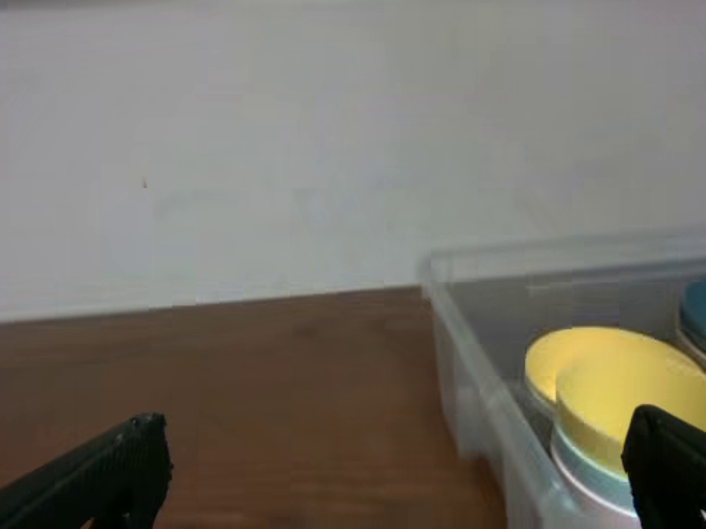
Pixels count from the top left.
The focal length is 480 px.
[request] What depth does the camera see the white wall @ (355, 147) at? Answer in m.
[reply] Depth: 0.574m.
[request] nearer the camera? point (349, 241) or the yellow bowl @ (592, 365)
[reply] The yellow bowl @ (592, 365) sits closer.
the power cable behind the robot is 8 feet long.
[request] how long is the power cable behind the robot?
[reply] the power cable is 8 feet long.
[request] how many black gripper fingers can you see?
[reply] two fingers
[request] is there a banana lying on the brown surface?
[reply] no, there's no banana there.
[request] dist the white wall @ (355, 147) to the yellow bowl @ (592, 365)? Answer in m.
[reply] About 0.408m, straight-line.
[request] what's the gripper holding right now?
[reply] it isn't holding anything, there's nothing between its fingers.
